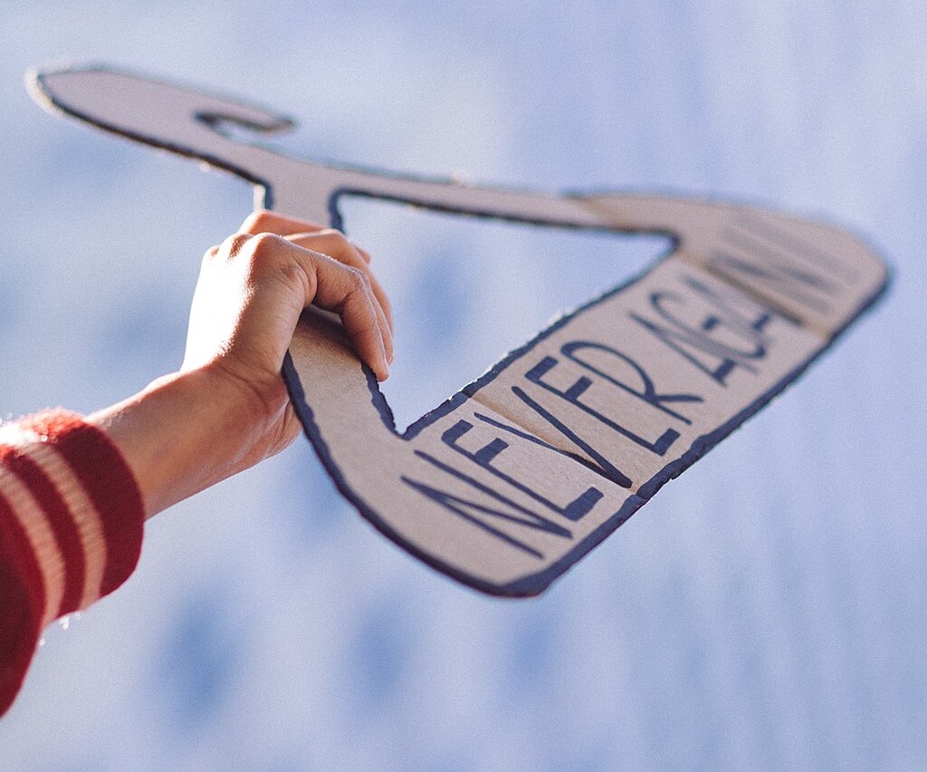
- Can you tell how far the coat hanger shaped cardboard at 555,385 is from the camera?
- 27.9 in
